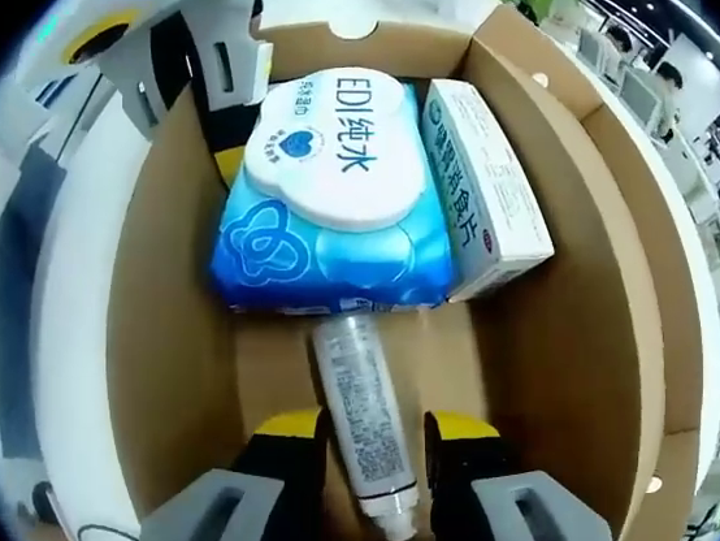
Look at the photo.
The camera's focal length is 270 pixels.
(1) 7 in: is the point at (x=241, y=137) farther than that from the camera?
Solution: No
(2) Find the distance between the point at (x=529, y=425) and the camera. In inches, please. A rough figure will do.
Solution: 4
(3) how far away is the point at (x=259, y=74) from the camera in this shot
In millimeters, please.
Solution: 95
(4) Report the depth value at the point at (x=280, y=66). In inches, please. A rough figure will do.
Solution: 5
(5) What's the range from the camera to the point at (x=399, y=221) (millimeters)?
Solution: 100
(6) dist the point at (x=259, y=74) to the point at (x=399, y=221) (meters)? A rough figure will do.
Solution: 0.09
